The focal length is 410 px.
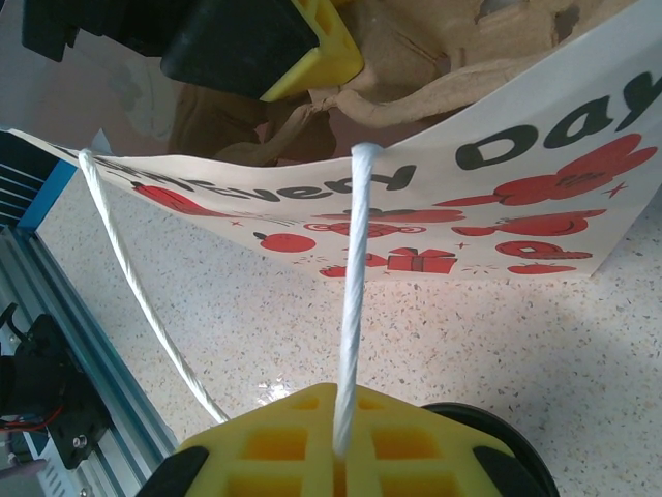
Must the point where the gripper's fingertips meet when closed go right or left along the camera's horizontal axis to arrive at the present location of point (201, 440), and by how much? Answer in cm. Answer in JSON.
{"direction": "left", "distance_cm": 2.3}

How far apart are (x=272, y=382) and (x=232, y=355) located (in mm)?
53

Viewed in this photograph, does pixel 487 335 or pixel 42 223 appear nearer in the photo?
pixel 487 335

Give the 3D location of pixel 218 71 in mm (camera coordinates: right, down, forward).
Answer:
(-38, -61, 136)

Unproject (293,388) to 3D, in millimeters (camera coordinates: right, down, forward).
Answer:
(-34, 118, 350)

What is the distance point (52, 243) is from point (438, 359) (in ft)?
1.824

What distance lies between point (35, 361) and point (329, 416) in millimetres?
507

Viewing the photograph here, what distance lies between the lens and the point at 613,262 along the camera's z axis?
0.271m

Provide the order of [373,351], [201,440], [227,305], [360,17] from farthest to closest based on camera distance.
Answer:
[227,305] > [373,351] > [360,17] > [201,440]

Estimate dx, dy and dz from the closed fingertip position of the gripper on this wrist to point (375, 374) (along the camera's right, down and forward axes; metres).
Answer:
(0.033, 0.062, 0.229)

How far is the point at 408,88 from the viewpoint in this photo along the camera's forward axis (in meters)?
0.168

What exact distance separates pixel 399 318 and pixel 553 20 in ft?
0.733

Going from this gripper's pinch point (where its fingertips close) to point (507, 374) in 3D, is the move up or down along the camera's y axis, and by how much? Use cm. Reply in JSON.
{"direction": "down", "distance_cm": 5.1}

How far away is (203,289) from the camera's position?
42.4cm

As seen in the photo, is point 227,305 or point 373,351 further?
point 227,305

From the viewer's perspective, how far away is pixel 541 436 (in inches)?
10.38

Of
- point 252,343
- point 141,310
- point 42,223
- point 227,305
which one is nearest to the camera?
point 252,343

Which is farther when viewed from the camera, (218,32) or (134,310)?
(134,310)

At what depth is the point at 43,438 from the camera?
0.476 m

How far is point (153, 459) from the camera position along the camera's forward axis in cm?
39.4

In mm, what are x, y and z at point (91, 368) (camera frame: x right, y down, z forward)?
(-280, 134, 467)

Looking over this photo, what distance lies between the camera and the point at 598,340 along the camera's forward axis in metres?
0.264

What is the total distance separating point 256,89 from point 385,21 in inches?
2.44

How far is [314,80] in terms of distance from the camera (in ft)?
0.481

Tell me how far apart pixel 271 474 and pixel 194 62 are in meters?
0.124

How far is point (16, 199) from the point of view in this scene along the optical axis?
0.631m

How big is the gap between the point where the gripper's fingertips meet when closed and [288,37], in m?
0.106
